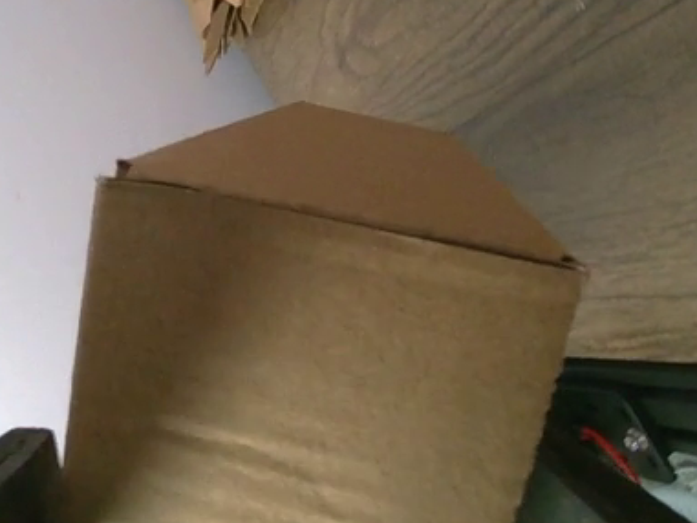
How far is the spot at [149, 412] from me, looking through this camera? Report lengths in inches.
approximately 3.1in
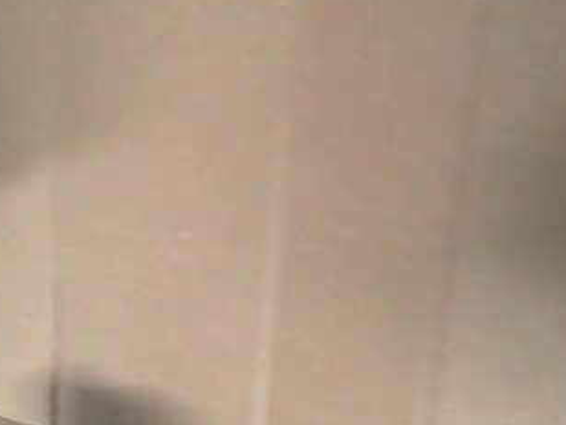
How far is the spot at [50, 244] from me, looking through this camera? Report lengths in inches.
approximately 9.4in
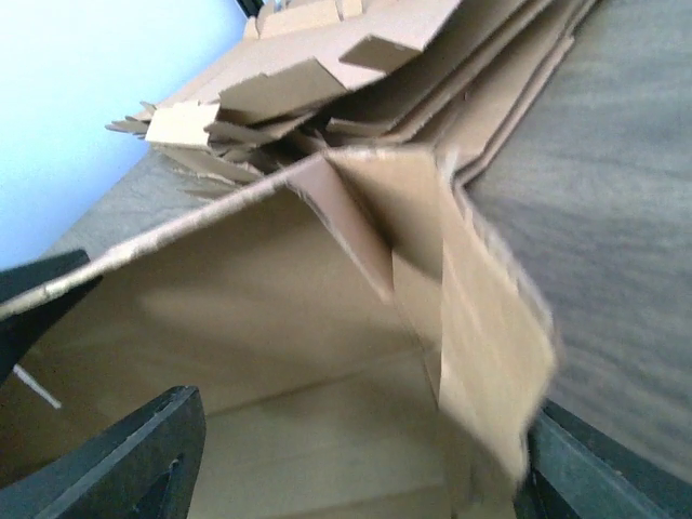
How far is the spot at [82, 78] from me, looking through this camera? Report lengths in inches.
approximately 24.2in
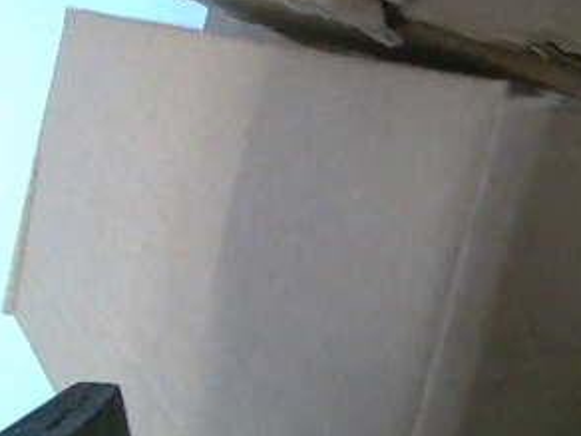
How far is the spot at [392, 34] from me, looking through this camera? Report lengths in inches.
approximately 3.6in
